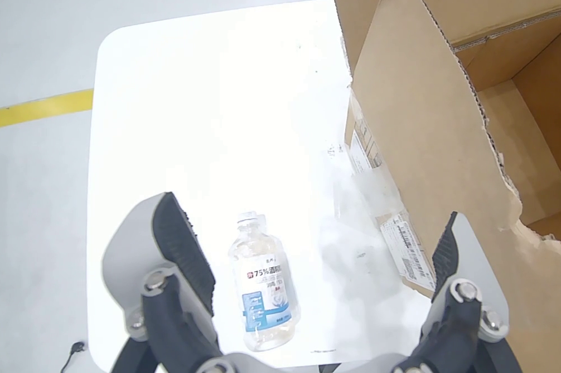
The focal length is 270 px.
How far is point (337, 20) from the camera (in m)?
0.458
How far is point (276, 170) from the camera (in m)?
0.424
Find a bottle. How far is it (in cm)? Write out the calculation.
Location: (258, 273)
Endpoints: (247, 212), (272, 348)
Size in the image = sqrt((272 - 247)**2 + (348 - 212)**2) = 138 px
Physical size ~ 17.7 cm
Distance = focal length * physical size / size in the image = 270 * 17.7 / 138 = 34.6 cm
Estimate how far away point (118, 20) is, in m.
1.205
